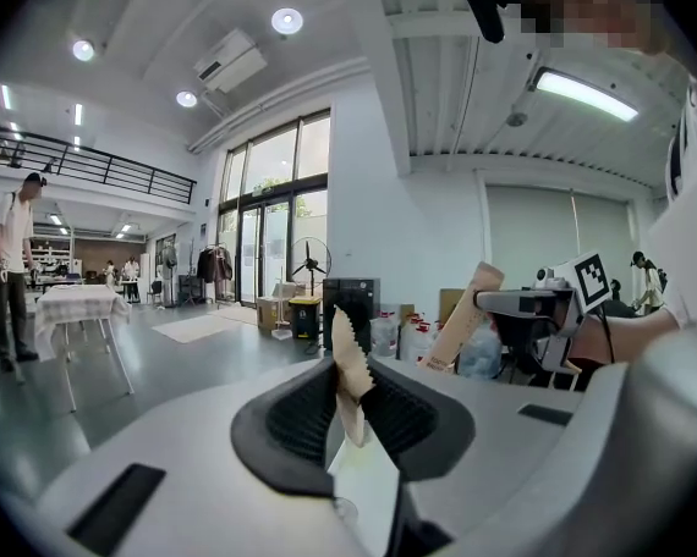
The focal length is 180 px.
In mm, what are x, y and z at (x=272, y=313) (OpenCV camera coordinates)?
(-1099, 513, 2526)

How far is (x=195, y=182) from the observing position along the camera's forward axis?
156.06 inches

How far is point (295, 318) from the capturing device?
231.3 centimetres

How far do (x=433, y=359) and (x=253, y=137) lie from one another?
561.5cm

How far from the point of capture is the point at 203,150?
385.4cm

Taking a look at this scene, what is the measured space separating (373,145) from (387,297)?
2.340m

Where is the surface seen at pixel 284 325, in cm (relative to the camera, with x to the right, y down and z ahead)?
(-89.6, 66.9, 247.4)

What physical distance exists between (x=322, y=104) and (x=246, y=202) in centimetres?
271.1

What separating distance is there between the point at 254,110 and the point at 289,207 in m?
2.598

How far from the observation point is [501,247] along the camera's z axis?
209.8cm

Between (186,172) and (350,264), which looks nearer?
(350,264)

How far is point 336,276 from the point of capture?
9.102 ft

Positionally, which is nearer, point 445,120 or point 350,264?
point 445,120

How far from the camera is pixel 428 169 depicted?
2.198m

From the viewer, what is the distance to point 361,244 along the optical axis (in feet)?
8.633

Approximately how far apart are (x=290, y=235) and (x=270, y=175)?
1.576 meters

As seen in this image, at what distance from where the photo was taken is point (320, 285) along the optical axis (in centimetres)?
290.7

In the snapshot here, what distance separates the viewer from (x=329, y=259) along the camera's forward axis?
276.3 centimetres

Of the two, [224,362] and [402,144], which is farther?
[402,144]

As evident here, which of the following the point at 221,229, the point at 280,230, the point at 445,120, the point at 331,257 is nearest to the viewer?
the point at 445,120

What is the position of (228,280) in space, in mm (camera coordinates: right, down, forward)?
(-2901, 71, 3964)

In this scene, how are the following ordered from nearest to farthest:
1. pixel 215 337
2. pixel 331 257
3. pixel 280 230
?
pixel 215 337 → pixel 331 257 → pixel 280 230

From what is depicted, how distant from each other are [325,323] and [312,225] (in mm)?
1924
